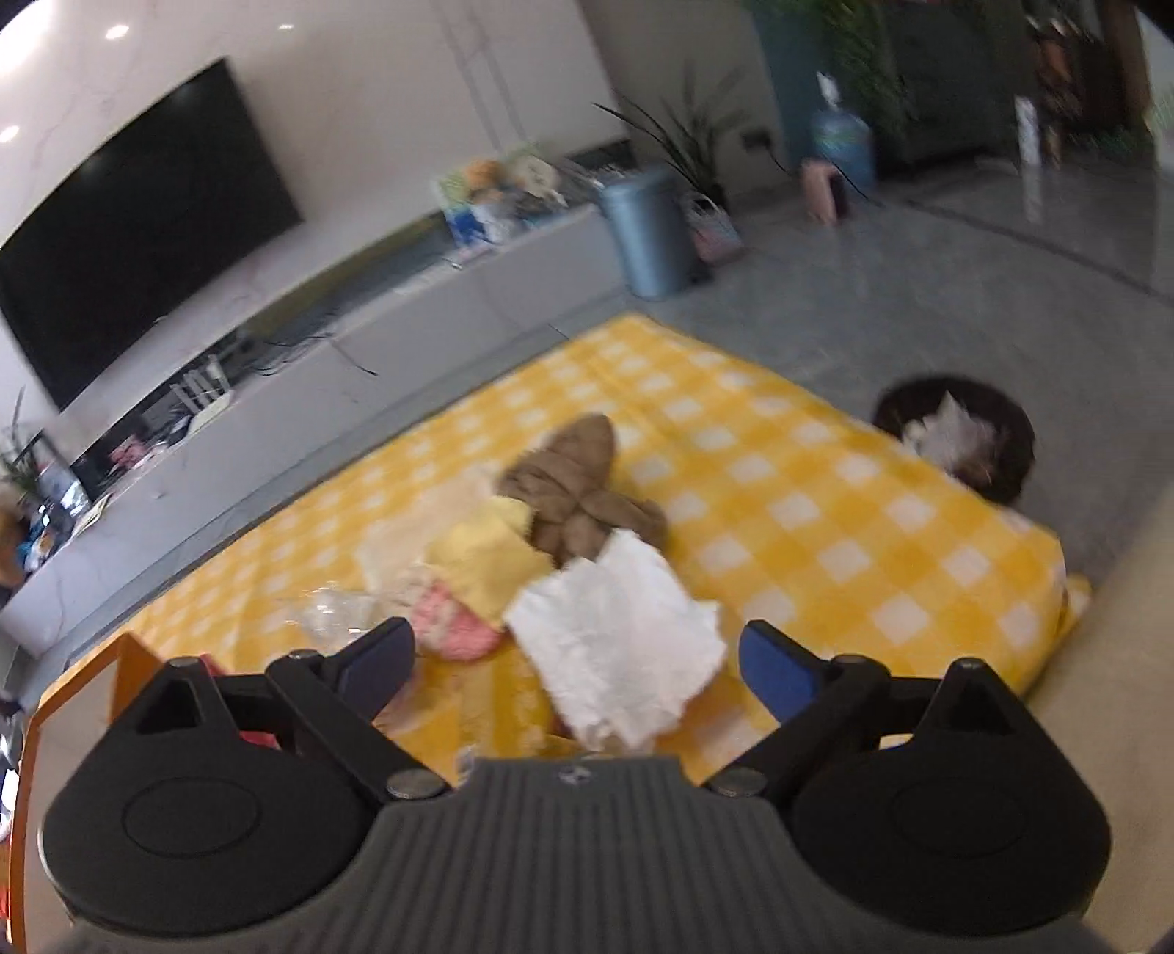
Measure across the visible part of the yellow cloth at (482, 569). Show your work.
Actual size ≈ 7.3 cm
Endpoints: (455, 597), (531, 520)
Size in pixels = √((531 − 455)² + (597 − 520)²) = 108 px
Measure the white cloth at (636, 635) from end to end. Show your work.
Actual size ≈ 8.7 cm
Endpoints: (547, 692), (693, 600)
Size in pixels = √((693 − 547)² + (692 − 600)²) = 173 px
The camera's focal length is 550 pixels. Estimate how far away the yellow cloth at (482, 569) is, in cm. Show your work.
Distance from the camera = focal length × actual size / size in pixels = 550 × 7.3 / 108 = 37.2 cm
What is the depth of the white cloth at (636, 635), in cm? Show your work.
Distance from the camera = focal length × actual size / size in pixels = 550 × 8.7 / 173 = 27.7 cm
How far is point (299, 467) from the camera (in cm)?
164.9
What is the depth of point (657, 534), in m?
0.36
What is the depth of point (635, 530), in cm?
34.7
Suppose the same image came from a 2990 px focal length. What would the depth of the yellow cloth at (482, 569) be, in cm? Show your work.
Distance from the camera = focal length × actual size / size in pixels = 2990 × 7.3 / 108 = 202.1 cm
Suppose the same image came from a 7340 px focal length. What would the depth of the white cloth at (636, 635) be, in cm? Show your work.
Distance from the camera = focal length × actual size / size in pixels = 7340 × 8.7 / 173 = 369.1 cm
